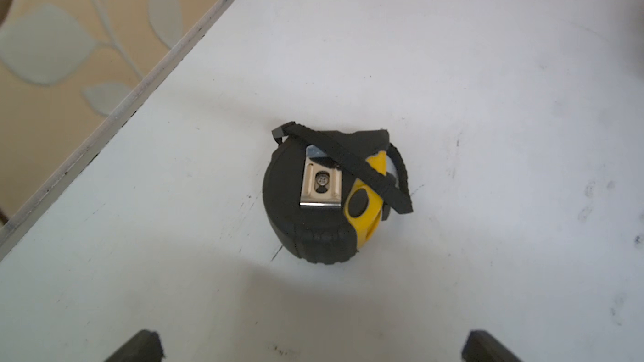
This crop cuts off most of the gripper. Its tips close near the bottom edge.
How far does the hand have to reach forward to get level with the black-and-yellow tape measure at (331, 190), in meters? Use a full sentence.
The black-and-yellow tape measure at (331, 190) lies ahead of the gripper tips, along the gripper axis, by 0.065 m.
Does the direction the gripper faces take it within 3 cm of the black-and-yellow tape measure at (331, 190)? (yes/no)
yes
